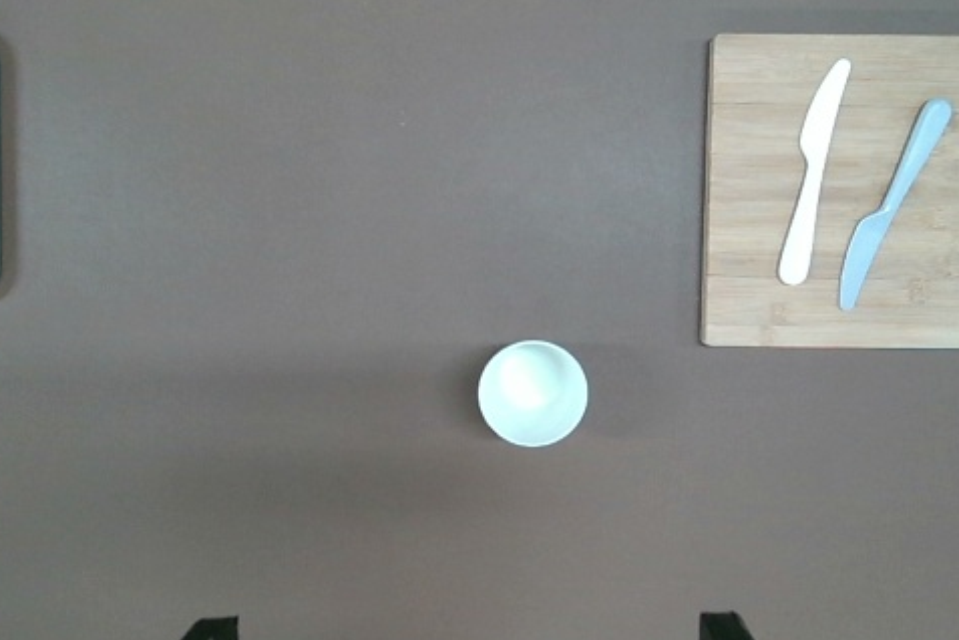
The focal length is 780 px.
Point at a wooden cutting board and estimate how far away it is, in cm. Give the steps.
Location: (947, 284)
Endpoints: (921, 347), (925, 38)
Size in the image = √((925 − 921)² + (347 − 38)²) = 309 px
True size ≈ 23.8 cm
Distance from the camera = focal length × true size / size in the image = 780 × 23.8 / 309 = 60.1 cm
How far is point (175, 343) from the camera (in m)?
0.63
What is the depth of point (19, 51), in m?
0.60
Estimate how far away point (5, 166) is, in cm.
61.4
